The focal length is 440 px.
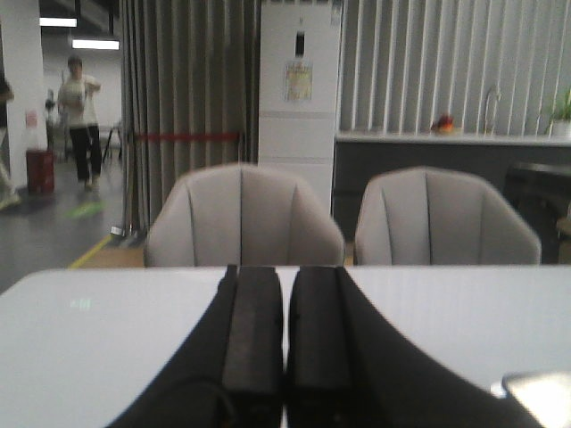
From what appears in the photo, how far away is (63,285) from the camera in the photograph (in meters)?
0.758

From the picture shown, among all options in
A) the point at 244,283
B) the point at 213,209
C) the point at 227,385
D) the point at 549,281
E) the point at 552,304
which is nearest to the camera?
the point at 227,385

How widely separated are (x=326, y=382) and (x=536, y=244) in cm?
120.7

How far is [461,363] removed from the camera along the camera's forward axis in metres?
0.552

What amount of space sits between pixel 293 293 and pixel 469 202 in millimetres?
1220

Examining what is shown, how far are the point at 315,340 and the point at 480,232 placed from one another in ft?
4.023

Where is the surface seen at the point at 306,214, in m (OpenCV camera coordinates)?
(0.053, 0.053, 1.132)

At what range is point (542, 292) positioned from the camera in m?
0.793

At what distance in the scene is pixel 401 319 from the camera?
670 mm

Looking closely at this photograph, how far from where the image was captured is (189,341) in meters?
0.082

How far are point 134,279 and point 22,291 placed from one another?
174 millimetres

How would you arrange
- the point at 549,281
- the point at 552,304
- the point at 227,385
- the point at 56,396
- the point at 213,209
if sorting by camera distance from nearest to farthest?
1. the point at 227,385
2. the point at 56,396
3. the point at 552,304
4. the point at 549,281
5. the point at 213,209

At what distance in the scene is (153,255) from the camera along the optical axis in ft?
3.295

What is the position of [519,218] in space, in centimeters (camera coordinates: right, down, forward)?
(60.8, 6.4, 114.9)

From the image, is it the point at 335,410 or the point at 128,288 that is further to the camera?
the point at 128,288

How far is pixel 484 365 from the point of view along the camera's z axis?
21.58 inches

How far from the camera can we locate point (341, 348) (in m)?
0.085

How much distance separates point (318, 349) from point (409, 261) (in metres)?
1.177

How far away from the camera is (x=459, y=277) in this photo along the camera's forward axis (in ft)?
2.814

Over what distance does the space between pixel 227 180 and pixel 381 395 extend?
1.130 meters

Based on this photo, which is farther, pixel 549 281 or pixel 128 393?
pixel 549 281

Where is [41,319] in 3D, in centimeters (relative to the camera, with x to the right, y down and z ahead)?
(-35.8, 18.4, 64.5)

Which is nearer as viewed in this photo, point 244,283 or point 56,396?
point 244,283
